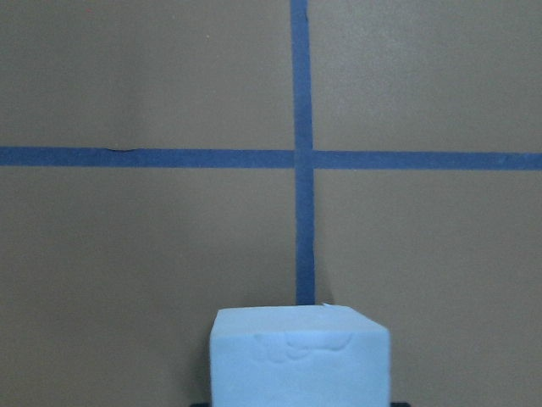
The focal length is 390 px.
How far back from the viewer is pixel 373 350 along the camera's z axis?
0.460ft

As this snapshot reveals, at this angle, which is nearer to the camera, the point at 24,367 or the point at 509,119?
the point at 24,367

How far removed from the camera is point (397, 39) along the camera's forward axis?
8.51 inches

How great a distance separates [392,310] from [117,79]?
0.185m

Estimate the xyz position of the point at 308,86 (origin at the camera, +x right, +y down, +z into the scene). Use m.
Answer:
(0.020, -0.063, 0.210)

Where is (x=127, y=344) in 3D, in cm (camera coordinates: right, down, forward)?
(-7.0, 6.8, 19.1)

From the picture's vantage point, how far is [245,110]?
0.676 ft

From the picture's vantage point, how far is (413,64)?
215 mm

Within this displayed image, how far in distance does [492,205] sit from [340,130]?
3.58 inches

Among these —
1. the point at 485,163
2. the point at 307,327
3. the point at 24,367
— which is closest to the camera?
the point at 307,327

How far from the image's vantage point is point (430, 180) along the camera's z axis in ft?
0.686

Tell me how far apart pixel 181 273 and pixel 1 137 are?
0.375ft

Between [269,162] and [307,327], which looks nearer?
[307,327]

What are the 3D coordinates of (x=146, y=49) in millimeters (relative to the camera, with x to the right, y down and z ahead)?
(-65, -82, 206)

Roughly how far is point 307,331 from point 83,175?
13.6cm

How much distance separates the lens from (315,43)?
21.3cm

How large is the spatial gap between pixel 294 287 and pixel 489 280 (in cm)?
10.3

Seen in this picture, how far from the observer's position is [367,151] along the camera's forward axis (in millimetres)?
208

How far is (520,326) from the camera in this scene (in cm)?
20.4

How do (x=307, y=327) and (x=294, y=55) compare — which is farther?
(x=294, y=55)

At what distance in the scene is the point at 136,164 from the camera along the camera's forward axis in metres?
0.200

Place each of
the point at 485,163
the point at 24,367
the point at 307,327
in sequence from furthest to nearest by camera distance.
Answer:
1. the point at 485,163
2. the point at 24,367
3. the point at 307,327

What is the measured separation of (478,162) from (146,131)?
6.92 inches
